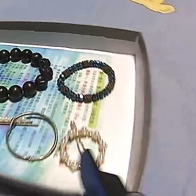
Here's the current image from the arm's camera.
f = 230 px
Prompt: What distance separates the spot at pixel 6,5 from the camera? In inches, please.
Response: Looks like 14.3 inches.

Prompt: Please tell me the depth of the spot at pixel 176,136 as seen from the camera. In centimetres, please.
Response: Looks like 21.2 centimetres.

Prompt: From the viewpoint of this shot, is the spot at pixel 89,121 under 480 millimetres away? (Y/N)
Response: Y

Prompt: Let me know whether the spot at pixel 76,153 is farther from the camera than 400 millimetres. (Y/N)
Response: N

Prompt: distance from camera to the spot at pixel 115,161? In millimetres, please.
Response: I'd estimate 186 millimetres.

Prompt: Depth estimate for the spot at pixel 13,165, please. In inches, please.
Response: It's 6.9 inches away.

